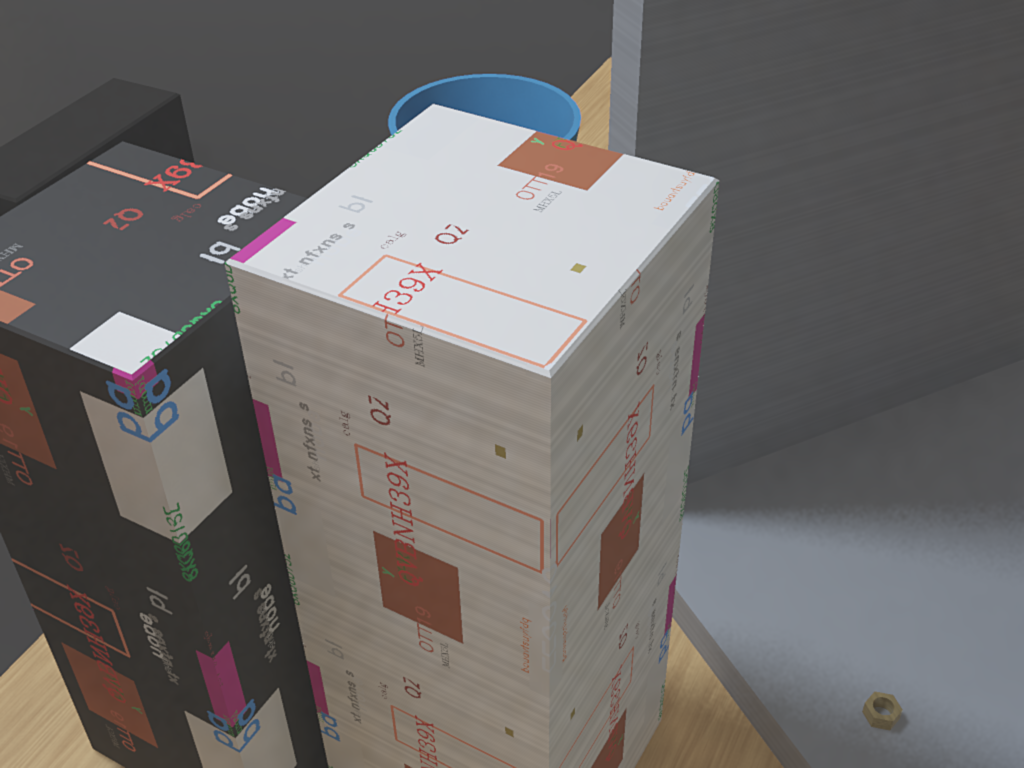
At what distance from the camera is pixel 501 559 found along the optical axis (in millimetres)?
245

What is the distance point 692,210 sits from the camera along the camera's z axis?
246 mm

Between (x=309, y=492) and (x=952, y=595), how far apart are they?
0.24 metres

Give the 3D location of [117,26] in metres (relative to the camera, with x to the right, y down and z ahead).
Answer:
(-0.933, -0.846, 2.844)

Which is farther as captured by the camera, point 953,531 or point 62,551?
point 953,531

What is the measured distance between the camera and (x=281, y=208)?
11.09 inches

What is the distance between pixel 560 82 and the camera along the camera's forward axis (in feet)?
8.47

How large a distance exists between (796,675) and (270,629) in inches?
6.60

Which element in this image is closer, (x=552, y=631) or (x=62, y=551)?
(x=552, y=631)

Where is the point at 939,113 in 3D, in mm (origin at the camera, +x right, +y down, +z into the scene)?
(137, -87, 385)

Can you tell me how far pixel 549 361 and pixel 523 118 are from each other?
37.3 cm

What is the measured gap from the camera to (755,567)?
41.1cm

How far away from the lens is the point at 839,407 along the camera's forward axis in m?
0.46

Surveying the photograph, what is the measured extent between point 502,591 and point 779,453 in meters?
0.23

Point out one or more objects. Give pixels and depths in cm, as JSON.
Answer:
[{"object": "box", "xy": [482, 439], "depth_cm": 22.6}]

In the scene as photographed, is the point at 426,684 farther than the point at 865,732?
No

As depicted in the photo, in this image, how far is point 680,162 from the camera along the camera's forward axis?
349 mm

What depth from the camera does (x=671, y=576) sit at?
0.33 metres
